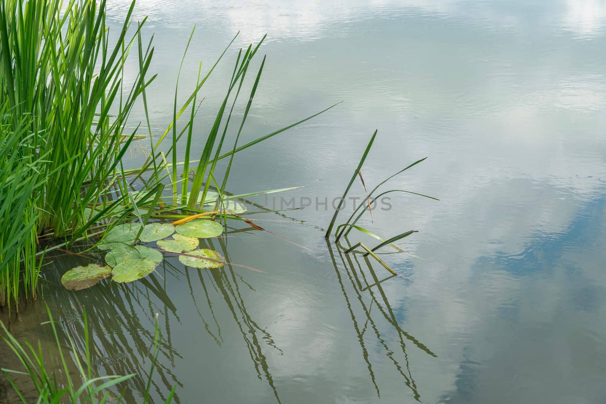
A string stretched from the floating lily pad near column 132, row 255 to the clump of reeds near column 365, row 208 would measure 3 feet.
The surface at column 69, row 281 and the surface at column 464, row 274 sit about 5 feet from each other.
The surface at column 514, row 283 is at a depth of 9 feet.
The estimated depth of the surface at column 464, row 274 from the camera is 9 feet.
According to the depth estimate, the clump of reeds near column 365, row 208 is 9 feet from the camera.
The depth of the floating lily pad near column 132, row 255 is 9 feet.
